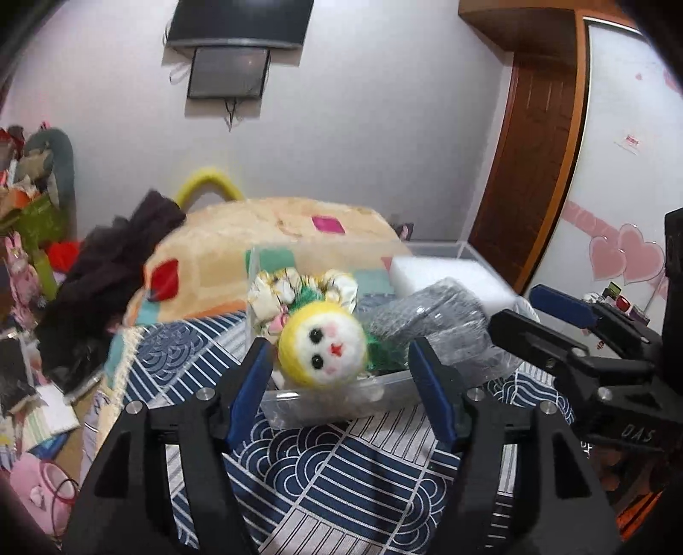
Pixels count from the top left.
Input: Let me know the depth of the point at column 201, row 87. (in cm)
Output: 90.1
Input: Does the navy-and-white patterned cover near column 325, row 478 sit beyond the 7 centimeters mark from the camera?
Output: yes
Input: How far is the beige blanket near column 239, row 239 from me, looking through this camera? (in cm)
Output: 53.1
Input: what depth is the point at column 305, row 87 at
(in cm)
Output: 116.6
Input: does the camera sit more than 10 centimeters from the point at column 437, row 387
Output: no
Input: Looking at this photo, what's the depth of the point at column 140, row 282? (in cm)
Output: 49.4
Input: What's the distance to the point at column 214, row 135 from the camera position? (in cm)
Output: 113.5
